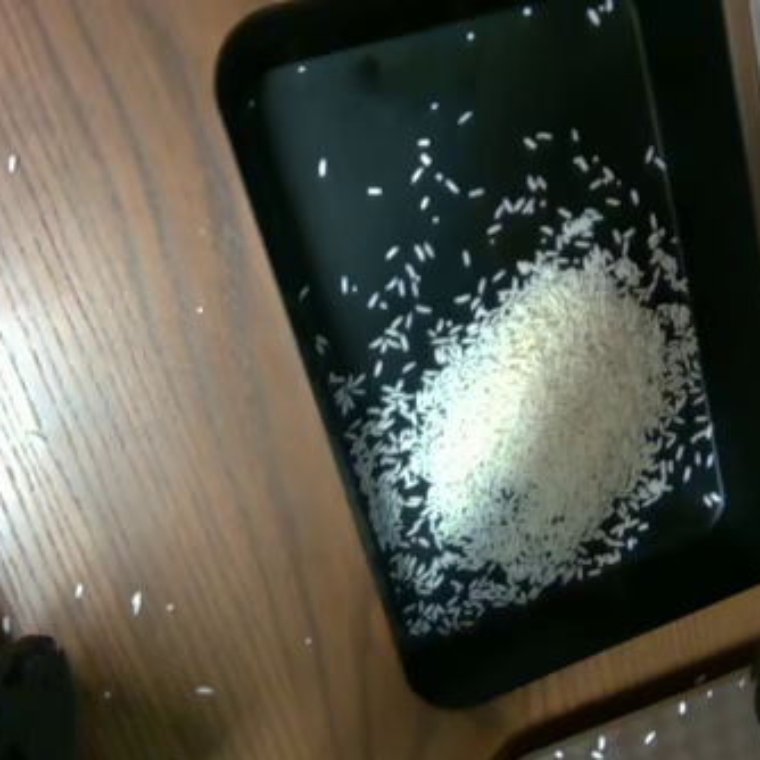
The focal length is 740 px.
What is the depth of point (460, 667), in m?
0.337
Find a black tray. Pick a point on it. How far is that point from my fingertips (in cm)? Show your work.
Where the fingertips would meet: pixel (402, 673), depth ~ 9.5 cm
Black tray: pixel (340, 69), depth ~ 27.8 cm
Forward = object depth - fingertip depth = 27.8 - 9.5 = 18.3 cm
Right of the fingertips ~ -2.5 cm
Down from the fingertips ~ -16.3 cm
Distance = sqrt(forward**2 + right**2 + down**2) = sqrt(18.3**2 + (-2.5)**2 + (-16.3)**2) = 24.6 cm
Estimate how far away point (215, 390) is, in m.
0.295
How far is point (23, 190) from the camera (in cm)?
26.5
